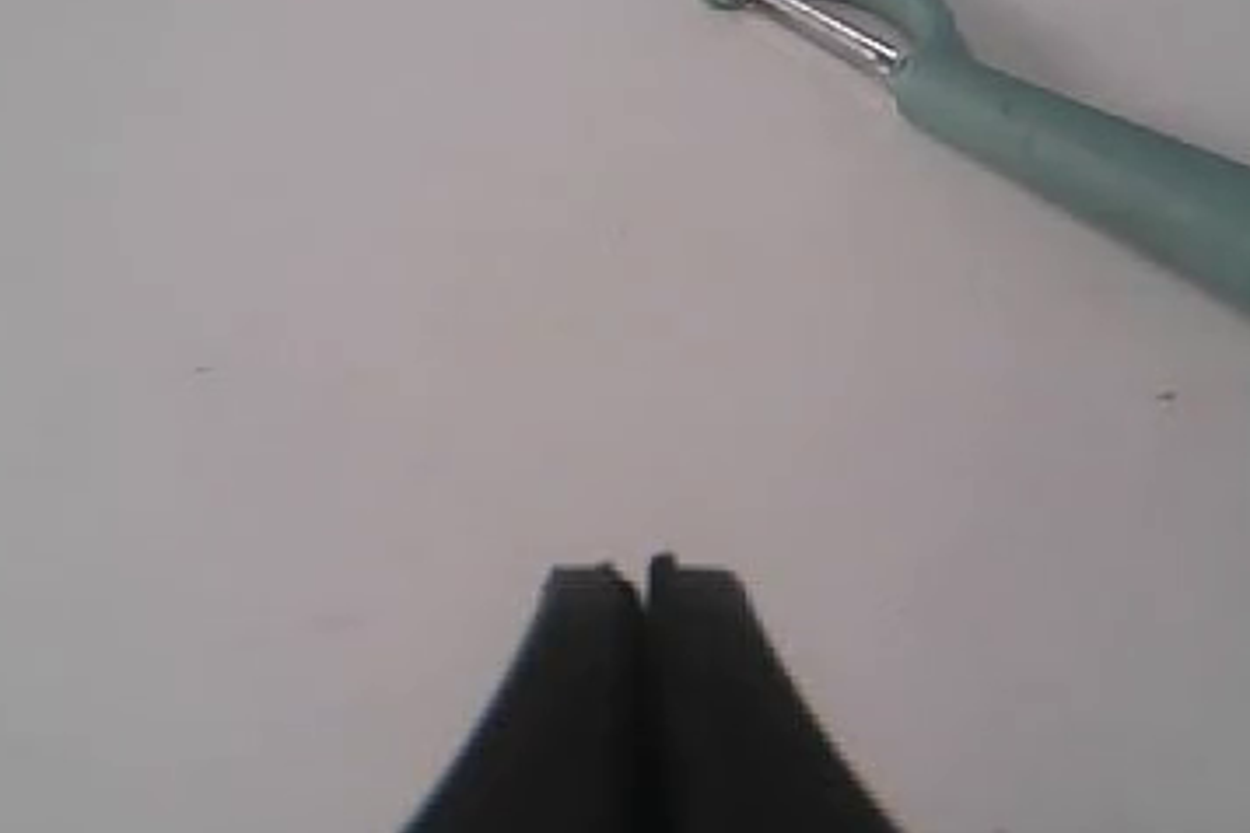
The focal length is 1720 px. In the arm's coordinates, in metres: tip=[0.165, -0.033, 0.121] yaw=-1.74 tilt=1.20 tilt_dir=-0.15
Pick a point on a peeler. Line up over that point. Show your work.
Peeler: at (1045, 134)
Where the gripper would land: below the picture
Gap right in the picture ≈ 0.076 m
Gap up in the picture ≈ 0.192 m
Picture right, in the arm's axes = (cos(yaw), sin(yaw)) = (cos(-1.74), sin(-1.74)) = (-0.168, -0.986)
Picture up, in the arm's axes = (-sin(yaw), cos(yaw)) = (0.986, -0.168)
Move = gap right × picture right + gap up × picture up = 0.076 × (-0.168, -0.986) + 0.192 × (0.986, -0.168) = (0.177, -0.107) m
Goal = tip + move = (0.165, -0.033) + (0.177, -0.107) = (0.342, -0.140) m
Length of the move = √(0.177² + (-0.107)²) = 0.207 m
Lined up before the move (within 0.02 m)? 0.207 ≥ 0.02, so no
